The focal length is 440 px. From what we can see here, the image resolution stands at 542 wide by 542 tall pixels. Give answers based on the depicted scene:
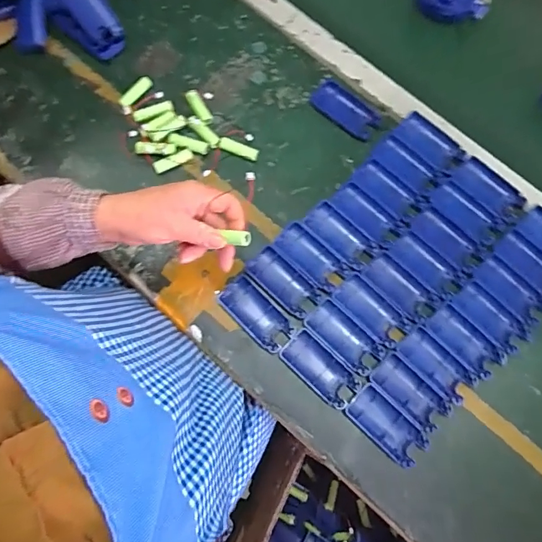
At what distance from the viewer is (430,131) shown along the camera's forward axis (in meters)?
0.594

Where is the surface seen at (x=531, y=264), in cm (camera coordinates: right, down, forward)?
(32.4, -0.9, 55.1)

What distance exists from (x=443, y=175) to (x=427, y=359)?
0.239m

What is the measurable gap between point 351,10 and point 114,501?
0.784 metres

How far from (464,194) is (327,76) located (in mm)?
246

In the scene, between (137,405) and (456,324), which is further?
(456,324)

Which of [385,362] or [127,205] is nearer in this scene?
[127,205]

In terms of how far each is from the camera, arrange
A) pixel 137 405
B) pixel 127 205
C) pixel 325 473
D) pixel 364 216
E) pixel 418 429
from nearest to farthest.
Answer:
pixel 137 405 < pixel 127 205 < pixel 418 429 < pixel 364 216 < pixel 325 473

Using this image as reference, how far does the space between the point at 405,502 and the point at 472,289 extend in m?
0.257

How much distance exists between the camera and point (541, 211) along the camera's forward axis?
568 millimetres

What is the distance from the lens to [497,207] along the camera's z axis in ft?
1.866

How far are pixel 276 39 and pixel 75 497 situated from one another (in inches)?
23.93

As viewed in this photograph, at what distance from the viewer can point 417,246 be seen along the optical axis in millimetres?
550

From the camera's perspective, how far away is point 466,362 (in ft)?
1.703

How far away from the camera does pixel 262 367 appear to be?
0.523 m

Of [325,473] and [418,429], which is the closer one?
[418,429]

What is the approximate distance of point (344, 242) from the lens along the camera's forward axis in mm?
549

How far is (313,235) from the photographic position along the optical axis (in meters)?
0.549

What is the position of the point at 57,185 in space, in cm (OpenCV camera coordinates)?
(-19.3, -7.7, 39.9)

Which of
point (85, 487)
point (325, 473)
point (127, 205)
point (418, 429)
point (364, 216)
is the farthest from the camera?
point (325, 473)

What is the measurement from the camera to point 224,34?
631 mm

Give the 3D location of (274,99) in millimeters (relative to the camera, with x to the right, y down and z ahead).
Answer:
(4, -235, 606)

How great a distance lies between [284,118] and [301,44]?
0.125m
